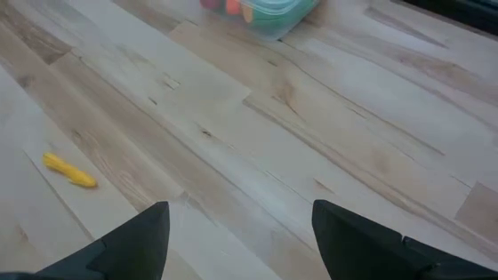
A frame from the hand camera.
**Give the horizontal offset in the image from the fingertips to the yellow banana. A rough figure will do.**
For the yellow banana: 7 in left.

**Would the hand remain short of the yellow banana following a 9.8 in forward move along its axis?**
No

